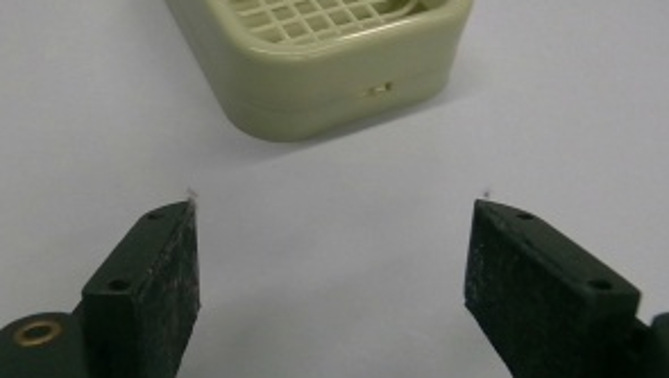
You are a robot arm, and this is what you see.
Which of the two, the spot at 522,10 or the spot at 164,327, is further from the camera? the spot at 522,10
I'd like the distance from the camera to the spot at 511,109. ~183 millimeters
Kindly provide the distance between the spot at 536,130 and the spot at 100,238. ~146 millimeters
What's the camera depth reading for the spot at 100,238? ~132 millimeters
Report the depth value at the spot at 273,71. ~139 millimeters
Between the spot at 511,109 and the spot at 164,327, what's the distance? ~148 millimeters
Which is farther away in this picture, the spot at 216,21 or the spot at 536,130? the spot at 536,130
